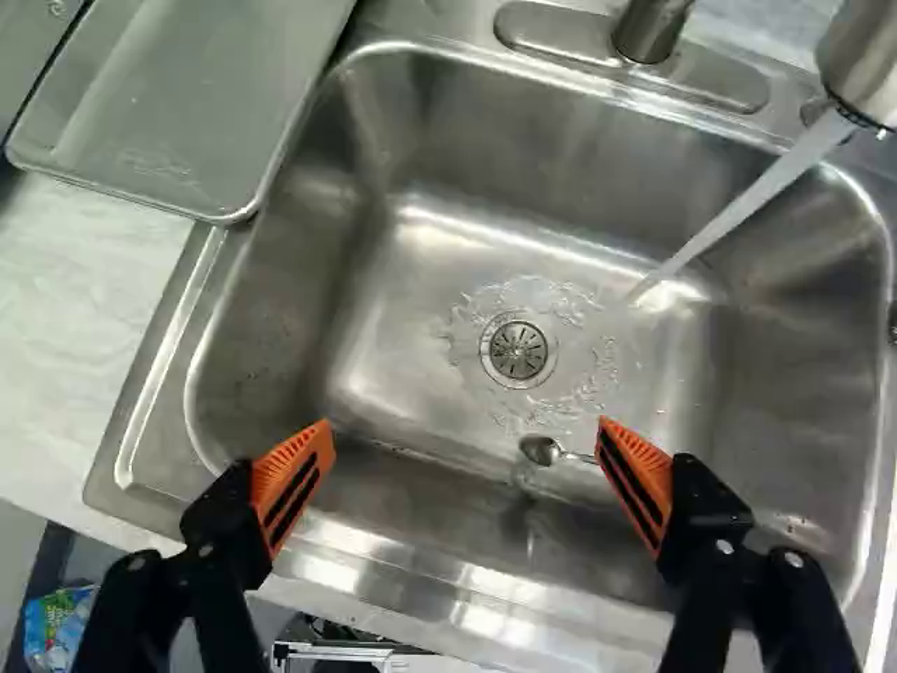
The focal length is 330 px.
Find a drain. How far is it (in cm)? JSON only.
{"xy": [519, 349], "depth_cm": 48.7}
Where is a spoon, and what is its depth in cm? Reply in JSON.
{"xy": [537, 447], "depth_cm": 46.3}
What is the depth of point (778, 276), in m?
0.376
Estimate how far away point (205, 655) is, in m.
0.077
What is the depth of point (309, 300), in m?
0.369
